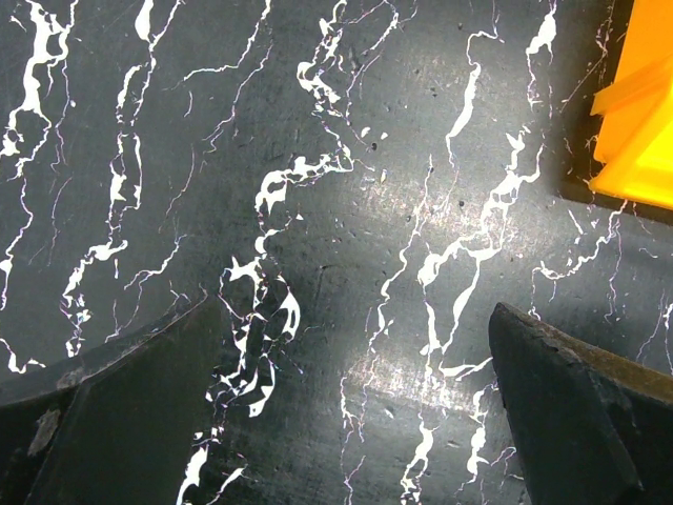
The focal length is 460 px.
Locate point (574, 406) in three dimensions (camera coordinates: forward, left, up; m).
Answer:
(0.088, -0.048, -0.031)

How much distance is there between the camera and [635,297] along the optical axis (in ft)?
0.91

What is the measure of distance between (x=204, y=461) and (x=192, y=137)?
0.20m

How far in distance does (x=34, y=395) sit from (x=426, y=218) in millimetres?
232

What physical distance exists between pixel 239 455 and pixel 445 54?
275 mm

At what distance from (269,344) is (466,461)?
14.2cm

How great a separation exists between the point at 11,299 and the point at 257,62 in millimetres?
202

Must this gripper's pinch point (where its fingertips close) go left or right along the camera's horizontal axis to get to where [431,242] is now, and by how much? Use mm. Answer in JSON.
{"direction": "right", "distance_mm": 53}

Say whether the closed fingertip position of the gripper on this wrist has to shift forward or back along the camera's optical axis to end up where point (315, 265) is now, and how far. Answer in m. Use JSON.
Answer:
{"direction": "forward", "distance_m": 0.127}

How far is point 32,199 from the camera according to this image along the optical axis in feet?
0.90

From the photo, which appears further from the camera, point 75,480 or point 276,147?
point 276,147

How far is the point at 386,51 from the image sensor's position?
27.5 centimetres

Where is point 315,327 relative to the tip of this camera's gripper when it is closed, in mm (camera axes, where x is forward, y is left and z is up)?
(127, 17, -26)

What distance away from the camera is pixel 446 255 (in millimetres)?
276

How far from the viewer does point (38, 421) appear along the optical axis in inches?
2.69

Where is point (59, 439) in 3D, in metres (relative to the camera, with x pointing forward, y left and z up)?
(0.073, 0.044, -0.030)

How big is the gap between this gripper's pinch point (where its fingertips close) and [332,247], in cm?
12.9

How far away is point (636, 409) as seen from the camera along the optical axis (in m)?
0.07

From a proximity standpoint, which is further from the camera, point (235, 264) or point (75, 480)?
point (235, 264)

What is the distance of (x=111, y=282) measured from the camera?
0.28 metres

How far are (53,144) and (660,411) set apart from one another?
12.33 inches

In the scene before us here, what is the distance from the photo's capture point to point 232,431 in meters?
0.28

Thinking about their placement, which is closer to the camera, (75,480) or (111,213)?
(75,480)

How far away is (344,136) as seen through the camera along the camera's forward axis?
0.28 m

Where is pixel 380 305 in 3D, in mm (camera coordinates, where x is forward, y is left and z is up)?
(276, -27, -32)
